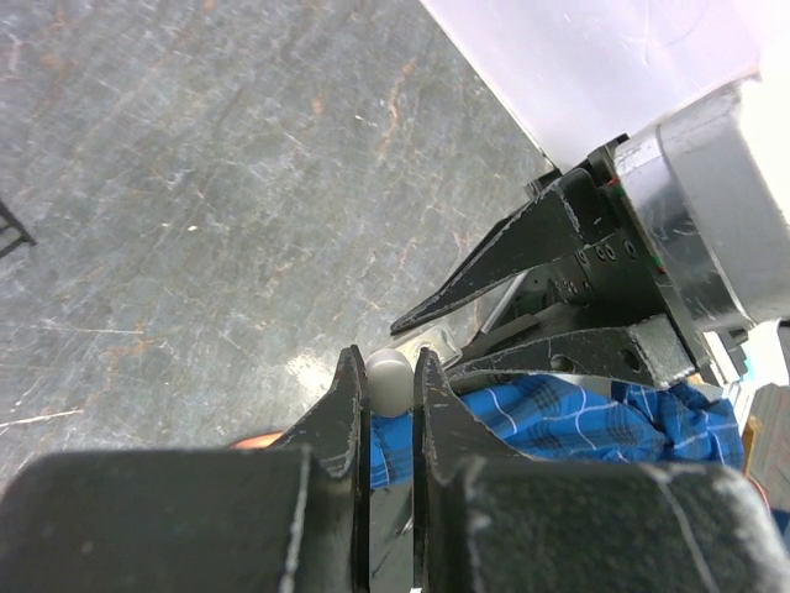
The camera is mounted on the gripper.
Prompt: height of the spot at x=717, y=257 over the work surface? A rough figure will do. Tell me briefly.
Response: It's 51cm up.

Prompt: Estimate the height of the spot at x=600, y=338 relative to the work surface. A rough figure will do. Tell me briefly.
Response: Its height is 45cm.

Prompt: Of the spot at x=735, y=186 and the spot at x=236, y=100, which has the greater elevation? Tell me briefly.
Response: It's the spot at x=735, y=186.

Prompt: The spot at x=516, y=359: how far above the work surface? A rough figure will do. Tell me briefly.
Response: Its height is 41cm.

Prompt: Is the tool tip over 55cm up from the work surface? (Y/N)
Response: N

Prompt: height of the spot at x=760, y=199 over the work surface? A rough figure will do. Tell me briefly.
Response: Its height is 52cm.

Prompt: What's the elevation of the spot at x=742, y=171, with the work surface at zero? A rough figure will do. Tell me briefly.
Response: It's 52cm up.

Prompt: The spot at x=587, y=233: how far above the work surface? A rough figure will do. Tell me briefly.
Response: Its height is 47cm.

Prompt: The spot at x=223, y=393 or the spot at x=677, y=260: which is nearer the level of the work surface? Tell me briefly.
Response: It's the spot at x=223, y=393.

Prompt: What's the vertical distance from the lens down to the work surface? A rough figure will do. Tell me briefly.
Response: It's 56cm up.

